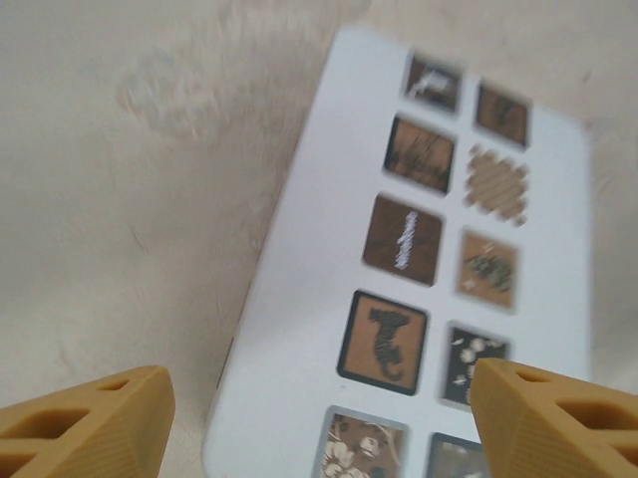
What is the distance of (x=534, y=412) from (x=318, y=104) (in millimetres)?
172

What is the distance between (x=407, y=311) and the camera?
182 mm

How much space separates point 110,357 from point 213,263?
7.9 centimetres

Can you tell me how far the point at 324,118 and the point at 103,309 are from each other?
16.7 cm

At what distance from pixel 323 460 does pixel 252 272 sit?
0.128 meters

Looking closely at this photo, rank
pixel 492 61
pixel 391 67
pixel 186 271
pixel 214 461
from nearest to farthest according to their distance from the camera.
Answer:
pixel 214 461 → pixel 391 67 → pixel 186 271 → pixel 492 61

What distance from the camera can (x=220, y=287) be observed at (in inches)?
9.70

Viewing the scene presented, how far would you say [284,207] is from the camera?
181 mm

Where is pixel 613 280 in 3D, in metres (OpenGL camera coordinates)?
(0.260, -0.038, -0.335)

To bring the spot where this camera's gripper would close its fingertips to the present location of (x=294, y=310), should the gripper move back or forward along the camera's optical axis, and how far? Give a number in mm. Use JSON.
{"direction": "forward", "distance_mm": 75}

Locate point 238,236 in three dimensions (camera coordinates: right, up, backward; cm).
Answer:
(-5.1, 0.0, -25.9)

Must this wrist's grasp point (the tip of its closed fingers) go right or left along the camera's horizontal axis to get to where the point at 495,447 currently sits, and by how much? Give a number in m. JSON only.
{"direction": "right", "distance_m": 0.038}

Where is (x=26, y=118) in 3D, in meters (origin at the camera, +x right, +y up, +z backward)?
(-0.184, 0.076, -0.245)

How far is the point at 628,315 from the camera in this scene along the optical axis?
32.8 centimetres

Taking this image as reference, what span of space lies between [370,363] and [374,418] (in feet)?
0.074

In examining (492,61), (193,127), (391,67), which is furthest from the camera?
(492,61)

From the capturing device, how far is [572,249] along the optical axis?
22.0cm

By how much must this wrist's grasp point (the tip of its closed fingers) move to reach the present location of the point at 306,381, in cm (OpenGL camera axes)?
(-0.4, -2.6, -6.8)

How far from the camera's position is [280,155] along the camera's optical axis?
285mm

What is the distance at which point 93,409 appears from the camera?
70 mm

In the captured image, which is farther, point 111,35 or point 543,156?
point 111,35

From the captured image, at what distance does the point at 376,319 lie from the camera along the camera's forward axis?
0.177m

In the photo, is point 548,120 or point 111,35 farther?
point 111,35

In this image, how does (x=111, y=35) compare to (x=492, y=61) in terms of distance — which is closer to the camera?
(x=111, y=35)

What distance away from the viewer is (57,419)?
72 millimetres

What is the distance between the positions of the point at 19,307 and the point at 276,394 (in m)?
0.162

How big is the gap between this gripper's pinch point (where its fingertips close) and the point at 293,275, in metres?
0.082
